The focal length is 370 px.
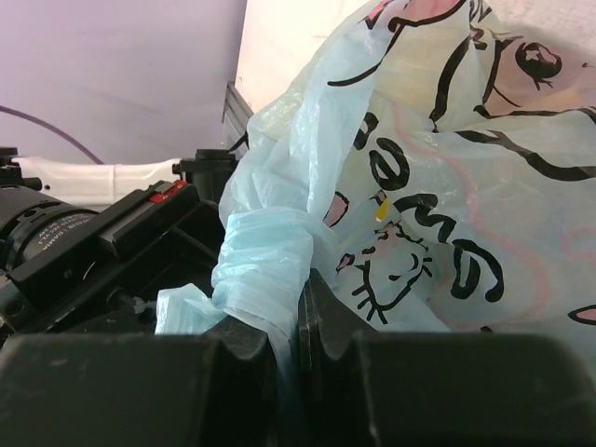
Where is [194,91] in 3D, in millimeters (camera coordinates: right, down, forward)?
(-203, -260, 729)

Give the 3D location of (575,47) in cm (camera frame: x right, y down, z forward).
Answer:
(15.8, -9.9, 20.5)

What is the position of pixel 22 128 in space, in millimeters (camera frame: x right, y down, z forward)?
(-490, -167, 649)

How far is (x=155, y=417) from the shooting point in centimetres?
2.9

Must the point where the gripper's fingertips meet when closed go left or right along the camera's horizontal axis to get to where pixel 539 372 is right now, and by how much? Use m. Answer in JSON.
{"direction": "right", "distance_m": 0.024}

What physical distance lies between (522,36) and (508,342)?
0.27m

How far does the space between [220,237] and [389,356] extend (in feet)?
0.52

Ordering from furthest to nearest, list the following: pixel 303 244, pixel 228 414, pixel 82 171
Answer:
pixel 82 171, pixel 303 244, pixel 228 414

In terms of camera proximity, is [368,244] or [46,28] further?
[46,28]

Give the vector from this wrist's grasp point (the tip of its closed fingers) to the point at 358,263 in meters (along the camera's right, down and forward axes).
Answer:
(0.036, 0.003, 0.048)

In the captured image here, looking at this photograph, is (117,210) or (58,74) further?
(58,74)

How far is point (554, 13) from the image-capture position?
0.21 m

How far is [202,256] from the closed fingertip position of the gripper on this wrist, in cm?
4.6

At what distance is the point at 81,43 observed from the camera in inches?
23.73

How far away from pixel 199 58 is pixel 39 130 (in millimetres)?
322

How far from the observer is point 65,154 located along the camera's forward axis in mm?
707

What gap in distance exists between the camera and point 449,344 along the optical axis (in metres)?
0.03

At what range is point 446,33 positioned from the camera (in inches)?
7.09

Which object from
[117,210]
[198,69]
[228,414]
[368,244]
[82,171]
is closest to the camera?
[228,414]

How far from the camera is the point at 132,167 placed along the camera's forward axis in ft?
1.56

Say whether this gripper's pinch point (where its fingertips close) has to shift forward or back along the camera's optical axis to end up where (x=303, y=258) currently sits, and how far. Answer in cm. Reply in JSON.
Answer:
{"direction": "back", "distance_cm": 3.2}

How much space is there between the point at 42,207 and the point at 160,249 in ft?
0.25

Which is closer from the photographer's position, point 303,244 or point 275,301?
point 275,301

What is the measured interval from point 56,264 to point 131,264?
1.07 inches

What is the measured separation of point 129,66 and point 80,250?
0.62 metres

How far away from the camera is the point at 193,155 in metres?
0.82

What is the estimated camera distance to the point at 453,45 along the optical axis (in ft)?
0.61
